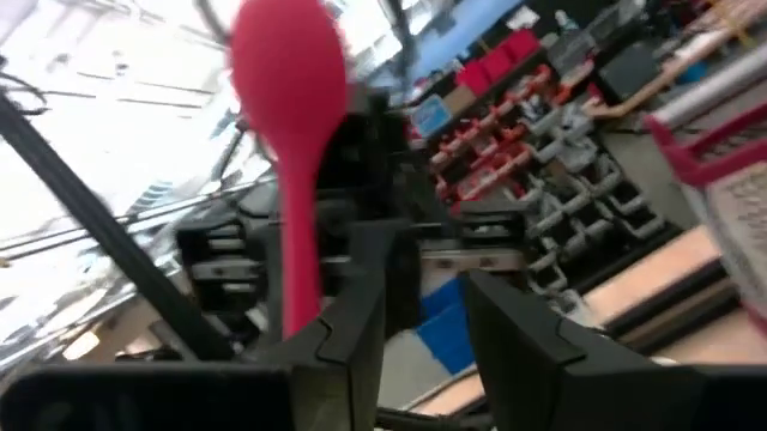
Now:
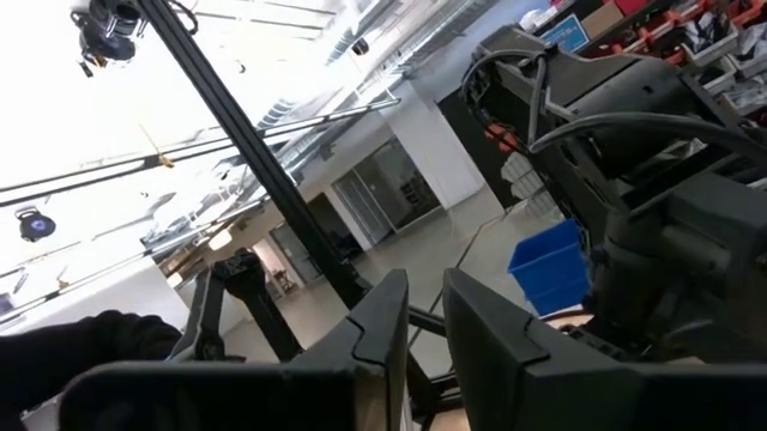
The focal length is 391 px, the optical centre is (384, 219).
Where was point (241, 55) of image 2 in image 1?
[106, 135]
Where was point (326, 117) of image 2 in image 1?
[210, 195]
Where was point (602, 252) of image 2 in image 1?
moved
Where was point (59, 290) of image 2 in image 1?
out of view
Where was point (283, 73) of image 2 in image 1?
[158, 152]
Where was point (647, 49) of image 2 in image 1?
[497, 121]
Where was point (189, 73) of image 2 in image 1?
[30, 163]
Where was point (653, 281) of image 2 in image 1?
moved
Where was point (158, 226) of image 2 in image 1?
out of view
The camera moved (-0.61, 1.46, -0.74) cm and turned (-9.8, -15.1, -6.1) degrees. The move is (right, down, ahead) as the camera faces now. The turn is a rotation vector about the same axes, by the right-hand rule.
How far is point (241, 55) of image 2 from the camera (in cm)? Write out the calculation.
Match in image 1: (106, 135)
Lens distortion: small
Without the rotation = (106, 135) rotated by (9.8, 15.1, 6.1) degrees = (241, 56)
Disparity in y = 56 - 55 = 1 px, too small to triangulate
Depth by eye ~ 349.5 cm
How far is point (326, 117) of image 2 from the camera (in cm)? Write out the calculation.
Match in image 1: (210, 195)
Lens distortion: small
Without the rotation = (210, 195) rotated by (9.8, 15.1, 6.1) degrees = (327, 118)
Disparity in x = 327 - 326 = 1 px, too small to triangulate
Depth by eye ~ 482.3 cm
